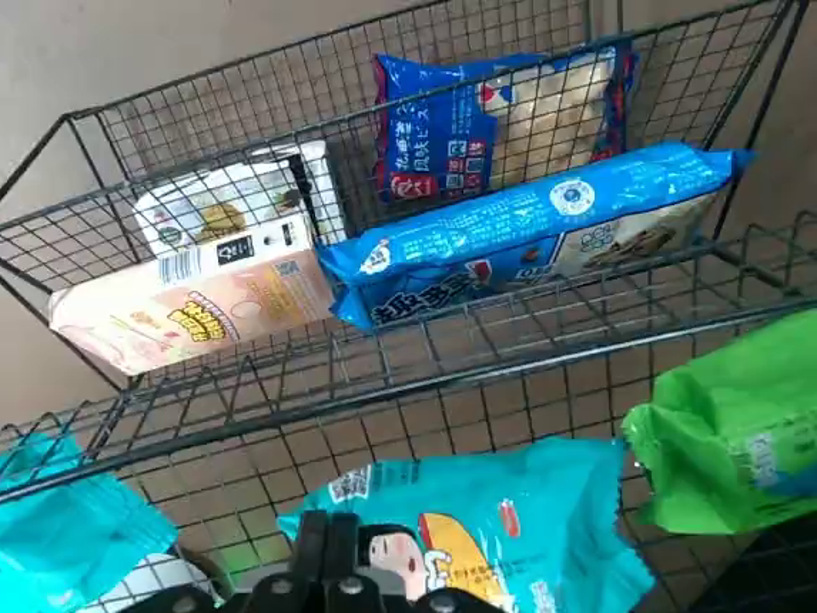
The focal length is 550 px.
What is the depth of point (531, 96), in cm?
38.7
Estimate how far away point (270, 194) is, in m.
0.414
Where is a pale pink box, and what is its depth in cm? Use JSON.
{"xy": [191, 305], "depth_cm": 31.6}
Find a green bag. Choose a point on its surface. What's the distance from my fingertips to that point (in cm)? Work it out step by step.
Where the fingertips would meet: pixel (332, 538), depth ≈ 15.6 cm
Green bag: pixel (732, 444), depth ≈ 13.1 cm
Ahead = object depth − fingertip depth = 13.1 − 15.6 = -2.5 cm
Right of the fingertips ≈ 9.7 cm
Down from the fingertips ≈ -3.1 cm
Straight-line distance = √(ahead² + right² + down²) = √((-2.5)² + 9.7² + (-3.1)²) = 10.5 cm
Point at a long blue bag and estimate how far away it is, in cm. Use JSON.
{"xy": [532, 230], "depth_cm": 29.2}
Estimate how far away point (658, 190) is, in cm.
28.6
